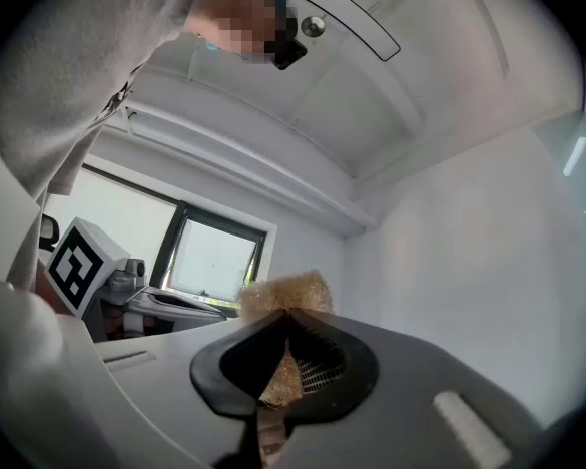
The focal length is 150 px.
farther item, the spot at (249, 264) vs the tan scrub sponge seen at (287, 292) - the spot at (249, 264)
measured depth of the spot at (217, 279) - 1410 mm
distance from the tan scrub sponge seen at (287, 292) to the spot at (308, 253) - 1477 mm
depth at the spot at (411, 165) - 1282 mm
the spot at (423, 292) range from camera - 951 mm
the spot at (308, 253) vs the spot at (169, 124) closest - the spot at (169, 124)
